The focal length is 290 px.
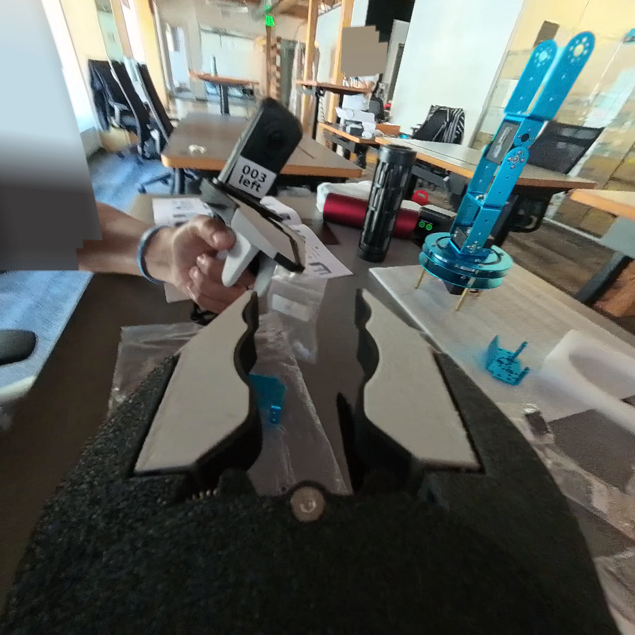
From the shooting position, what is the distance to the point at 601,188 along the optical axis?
3.251 meters

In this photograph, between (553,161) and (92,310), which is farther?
(553,161)

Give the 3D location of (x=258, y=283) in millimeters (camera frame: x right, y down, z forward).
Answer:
(-49, -28, 236)

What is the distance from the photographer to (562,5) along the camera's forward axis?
11.403ft

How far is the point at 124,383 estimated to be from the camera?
0.266 metres

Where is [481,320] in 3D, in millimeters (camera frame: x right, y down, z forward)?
(234, 5, 415)

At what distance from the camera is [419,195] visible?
2.861 meters

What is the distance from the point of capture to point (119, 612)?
0.039 metres

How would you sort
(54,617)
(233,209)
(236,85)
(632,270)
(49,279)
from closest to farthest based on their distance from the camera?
(54,617) < (233,209) < (49,279) < (632,270) < (236,85)

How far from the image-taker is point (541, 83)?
33.0cm

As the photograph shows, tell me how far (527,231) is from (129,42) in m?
6.522

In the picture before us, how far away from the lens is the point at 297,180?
1158mm

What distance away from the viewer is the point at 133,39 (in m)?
4.862

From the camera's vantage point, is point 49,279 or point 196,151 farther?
point 49,279

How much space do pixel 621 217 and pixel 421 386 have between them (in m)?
1.337

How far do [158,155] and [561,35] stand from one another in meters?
4.820

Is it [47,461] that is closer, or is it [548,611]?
[548,611]

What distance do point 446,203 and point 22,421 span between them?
4.363 metres

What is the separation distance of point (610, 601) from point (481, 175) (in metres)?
0.420

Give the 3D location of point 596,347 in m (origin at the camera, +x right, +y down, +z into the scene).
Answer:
(0.346, 0.038, 0.365)

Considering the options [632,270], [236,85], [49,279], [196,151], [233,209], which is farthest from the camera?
[236,85]

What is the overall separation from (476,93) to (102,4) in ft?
16.823

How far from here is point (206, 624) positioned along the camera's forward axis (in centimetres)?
3.8
